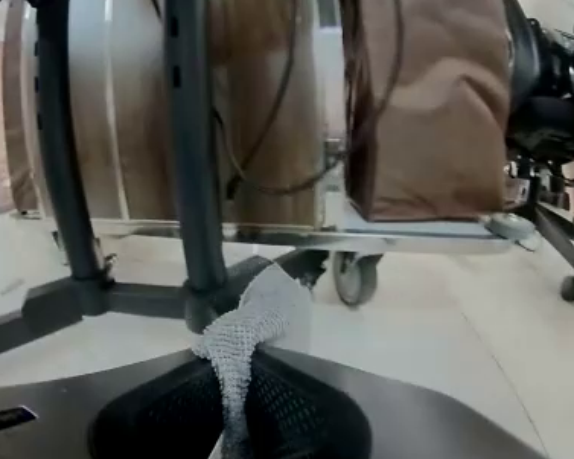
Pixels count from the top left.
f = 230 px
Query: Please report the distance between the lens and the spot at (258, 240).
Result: 34.0 cm
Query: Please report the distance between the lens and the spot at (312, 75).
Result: 25.6 cm
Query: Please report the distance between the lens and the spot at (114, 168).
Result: 34.3 cm
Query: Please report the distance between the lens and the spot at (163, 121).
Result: 30.5 cm
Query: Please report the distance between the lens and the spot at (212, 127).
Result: 21.0 cm
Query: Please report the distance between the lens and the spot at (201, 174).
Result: 21.8 cm
